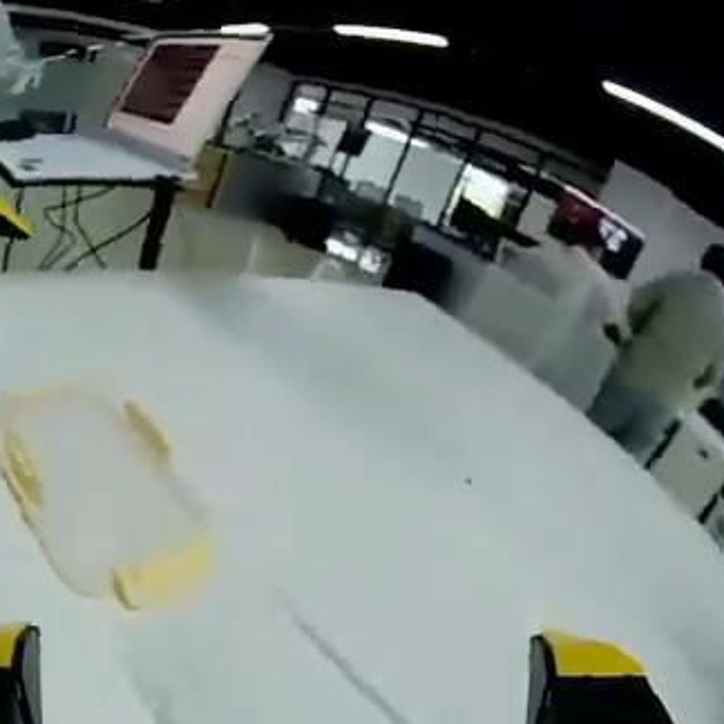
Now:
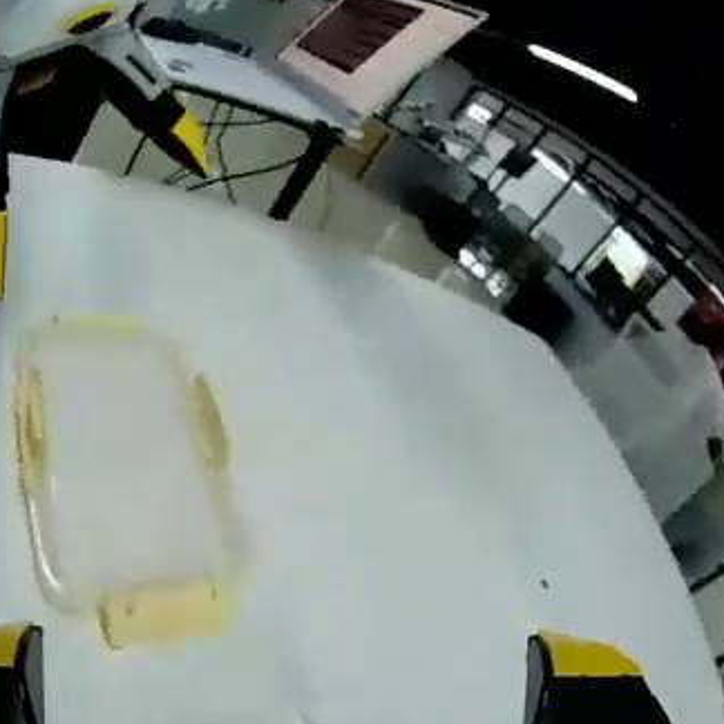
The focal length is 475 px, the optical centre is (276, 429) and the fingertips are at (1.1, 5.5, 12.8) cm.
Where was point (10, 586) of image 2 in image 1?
[35, 586]
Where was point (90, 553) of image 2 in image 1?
[89, 551]
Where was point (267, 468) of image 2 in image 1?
[205, 458]
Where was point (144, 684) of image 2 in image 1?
[163, 631]
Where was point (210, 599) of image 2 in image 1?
[195, 563]
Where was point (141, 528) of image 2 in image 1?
[124, 524]
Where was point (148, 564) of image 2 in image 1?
[137, 548]
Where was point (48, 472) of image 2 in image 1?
[41, 501]
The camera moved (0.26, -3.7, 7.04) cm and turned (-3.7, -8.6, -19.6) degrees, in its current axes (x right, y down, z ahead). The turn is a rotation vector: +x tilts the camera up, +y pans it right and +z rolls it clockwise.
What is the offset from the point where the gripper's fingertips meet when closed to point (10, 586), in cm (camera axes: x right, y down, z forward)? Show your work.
Match in image 1: (35, 586)
Lens distortion: too large to triangulate
Depth by eye: about 17.3 cm
Right of the camera: about -11.5 cm
Down from the camera: about 6.8 cm
From the fingertips = (right, down, depth) - fingertips = (-11.5, 6.8, 17.3) - (1.1, 5.5, 12.8) = (-12.6, 1.3, 4.5) cm
Between the fingers? no
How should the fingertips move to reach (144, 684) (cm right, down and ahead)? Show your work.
Match in image 1: (163, 631)
Lens distortion: too large to triangulate
Depth by eye: about 17.6 cm
Right of the camera: about -5.6 cm
Down from the camera: about 10.9 cm
From the fingertips = (right, down, depth) - fingertips = (-5.6, 10.9, 17.6) - (1.1, 5.5, 12.8) = (-6.7, 5.4, 4.8) cm
Between the fingers? no
